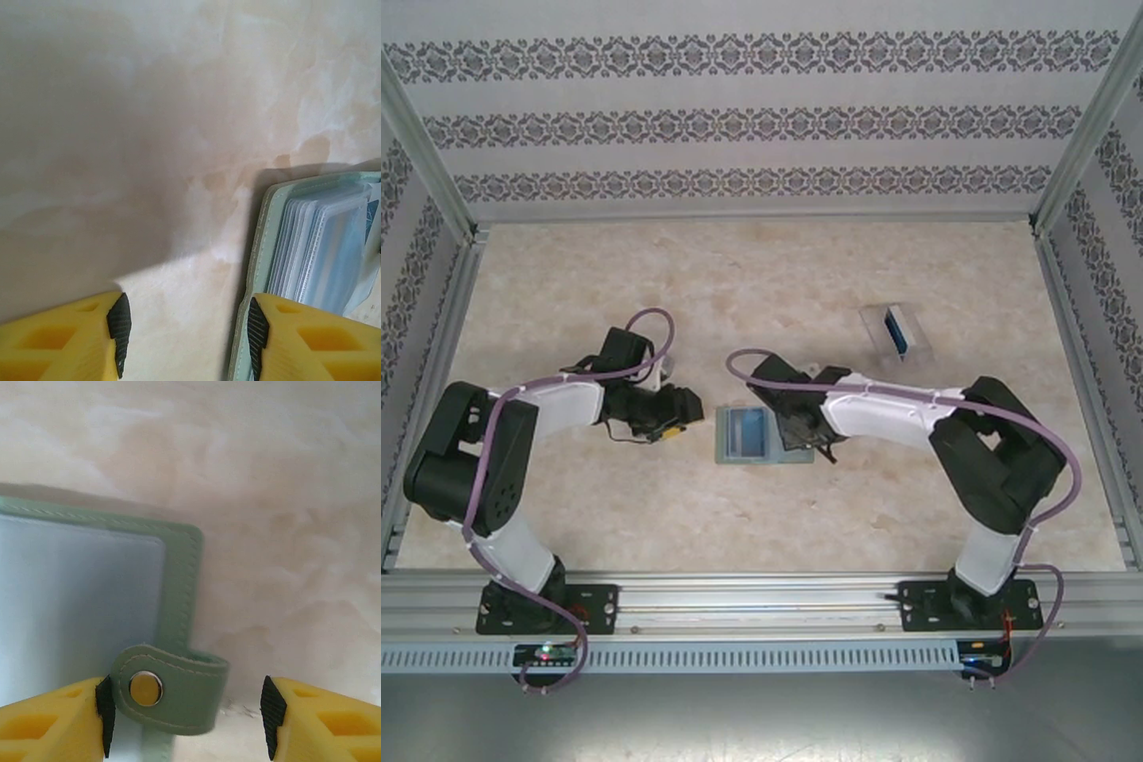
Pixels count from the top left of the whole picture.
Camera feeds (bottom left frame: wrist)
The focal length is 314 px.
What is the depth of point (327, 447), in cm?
10.6
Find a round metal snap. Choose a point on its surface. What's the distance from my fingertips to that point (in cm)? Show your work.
Where the fingertips would meet: at (188, 693), depth ≈ 9.3 cm
Round metal snap: at (143, 687), depth ≈ 9.1 cm
Ahead = object depth - fingertip depth = 9.1 - 9.3 = -0.2 cm
Right of the fingertips ≈ -1.3 cm
Down from the fingertips ≈ -0.2 cm
Straight-line distance = √(ahead² + right² + down²) = √((-0.2)² + (-1.3)² + (-0.2)²) = 1.3 cm
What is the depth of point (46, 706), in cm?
7.2
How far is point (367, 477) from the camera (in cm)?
10.9
